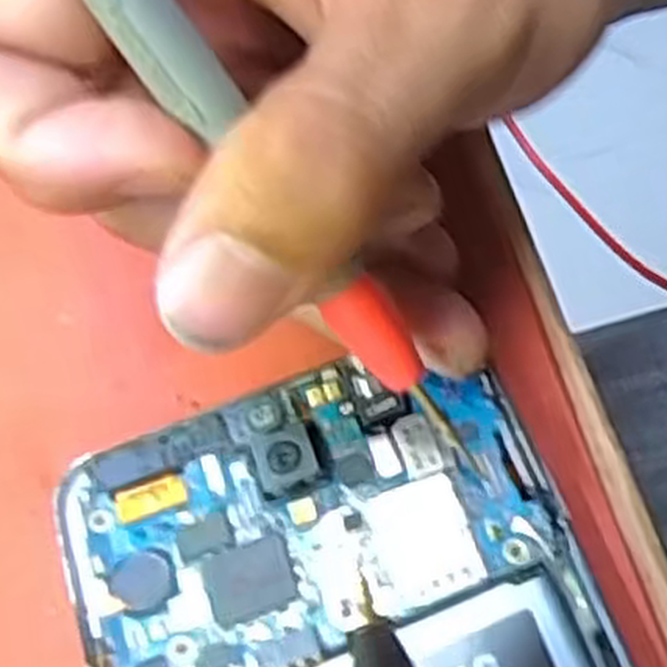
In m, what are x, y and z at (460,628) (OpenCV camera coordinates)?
(0.020, 0.045, 0.162)

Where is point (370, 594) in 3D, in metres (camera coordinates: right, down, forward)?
(0.006, 0.041, 0.169)

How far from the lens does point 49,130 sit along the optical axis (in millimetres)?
148

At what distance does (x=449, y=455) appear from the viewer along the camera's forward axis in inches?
6.95

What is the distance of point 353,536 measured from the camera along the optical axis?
0.173m

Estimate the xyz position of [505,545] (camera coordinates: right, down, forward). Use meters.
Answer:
(0.028, 0.034, 0.169)

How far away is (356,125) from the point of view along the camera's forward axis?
0.133m

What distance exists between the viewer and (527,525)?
0.557ft

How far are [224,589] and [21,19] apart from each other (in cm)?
9.1

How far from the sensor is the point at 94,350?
204 mm

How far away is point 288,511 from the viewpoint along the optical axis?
177mm

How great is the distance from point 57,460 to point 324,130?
9.2cm

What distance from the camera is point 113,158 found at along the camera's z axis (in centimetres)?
14.5

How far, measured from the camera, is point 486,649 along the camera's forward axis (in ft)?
0.524

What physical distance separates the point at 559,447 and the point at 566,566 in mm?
23
